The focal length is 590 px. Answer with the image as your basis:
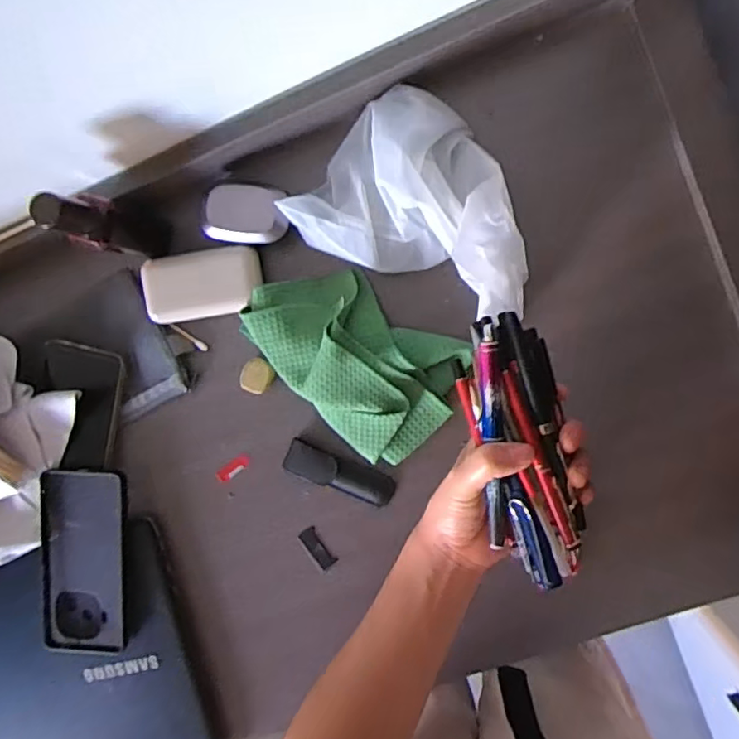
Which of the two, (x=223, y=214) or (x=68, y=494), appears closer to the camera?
(x=223, y=214)

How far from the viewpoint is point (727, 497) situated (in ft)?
1.615

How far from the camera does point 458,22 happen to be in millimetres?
432

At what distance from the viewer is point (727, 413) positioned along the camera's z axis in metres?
0.483

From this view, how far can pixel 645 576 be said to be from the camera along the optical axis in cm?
51.1

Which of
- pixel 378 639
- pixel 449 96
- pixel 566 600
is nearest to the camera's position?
pixel 378 639

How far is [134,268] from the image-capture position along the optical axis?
1.732ft

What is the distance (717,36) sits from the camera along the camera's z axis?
424 millimetres

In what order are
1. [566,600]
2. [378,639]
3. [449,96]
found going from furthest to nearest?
1. [566,600]
2. [449,96]
3. [378,639]

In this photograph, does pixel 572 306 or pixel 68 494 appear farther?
pixel 68 494

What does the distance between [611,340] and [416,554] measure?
0.245 meters

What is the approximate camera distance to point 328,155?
0.485 metres

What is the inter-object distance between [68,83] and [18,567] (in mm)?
835

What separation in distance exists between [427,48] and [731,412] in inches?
14.80

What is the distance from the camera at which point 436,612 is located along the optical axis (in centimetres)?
41.8

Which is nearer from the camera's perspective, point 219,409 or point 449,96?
point 449,96

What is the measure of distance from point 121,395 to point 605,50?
50.0cm

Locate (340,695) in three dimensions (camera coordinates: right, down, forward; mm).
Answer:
(-20, 234, 421)

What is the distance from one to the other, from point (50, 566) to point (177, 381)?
0.221m

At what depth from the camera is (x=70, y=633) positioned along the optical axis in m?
0.556

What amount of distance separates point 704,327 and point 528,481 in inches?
8.68

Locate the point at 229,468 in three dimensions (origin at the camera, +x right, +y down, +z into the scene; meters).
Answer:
(-0.128, 0.090, 0.536)

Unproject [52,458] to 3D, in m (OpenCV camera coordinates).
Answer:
(-0.293, 0.082, 0.543)
